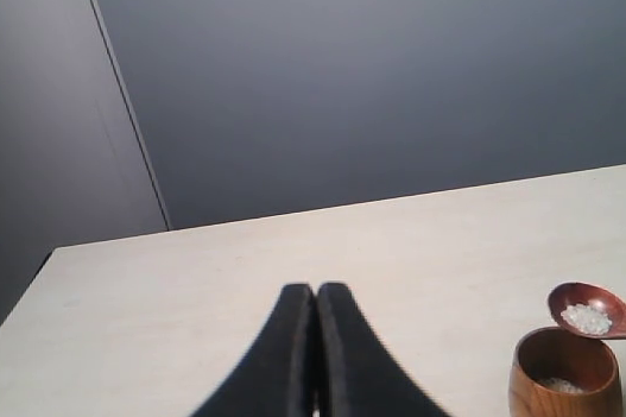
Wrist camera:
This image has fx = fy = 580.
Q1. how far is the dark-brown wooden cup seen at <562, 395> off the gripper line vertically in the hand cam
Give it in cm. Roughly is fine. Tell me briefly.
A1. Looks like 20 cm down.

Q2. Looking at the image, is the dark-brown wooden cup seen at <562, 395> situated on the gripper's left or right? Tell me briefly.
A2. I'm going with right.

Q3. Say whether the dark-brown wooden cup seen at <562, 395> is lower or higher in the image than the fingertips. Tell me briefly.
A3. In the image, the dark-brown wooden cup seen at <562, 395> appears lower than the fingertips.

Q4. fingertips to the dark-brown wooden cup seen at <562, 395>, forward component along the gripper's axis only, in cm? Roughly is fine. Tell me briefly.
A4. The dark-brown wooden cup seen at <562, 395> is 21 cm ahead.

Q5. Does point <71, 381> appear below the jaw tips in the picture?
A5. Yes.

